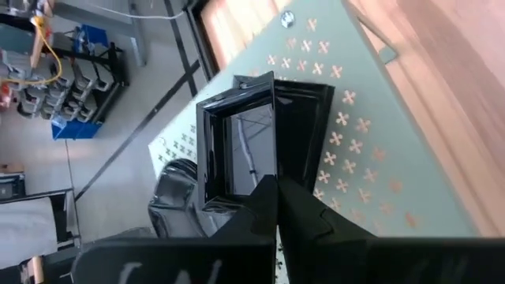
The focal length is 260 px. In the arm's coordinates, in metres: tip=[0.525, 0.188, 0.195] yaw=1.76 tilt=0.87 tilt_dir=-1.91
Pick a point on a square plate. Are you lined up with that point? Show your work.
Square plate: pixel (237, 142)
Where the gripper would land if it went straight down: (330, 182)
Offset right in the image ≈ -0.038 m
Offset up in the image ≈ 0.023 m
Image right, in the arm's axes = (cos(yaw), sin(yaw)) = (cos(1.76), sin(1.76)) = (-0.188, 0.982)
Image up, in the arm's axes = (-sin(yaw), cos(yaw)) = (-0.982, -0.188)
Move = offset right × image right + offset up × image up = -0.038 × (-0.188, 0.982) + 0.023 × (-0.982, -0.188) = (-0.015, -0.042) m
New position = tip + move = (0.525, 0.188) + (-0.015, -0.042) = (0.510, 0.146) m
Distance to move = √((-0.015)² + (-0.042)²) = 0.045 m
Lined up (within 0.02 m)? 0.045 ≥ 0.02, so no
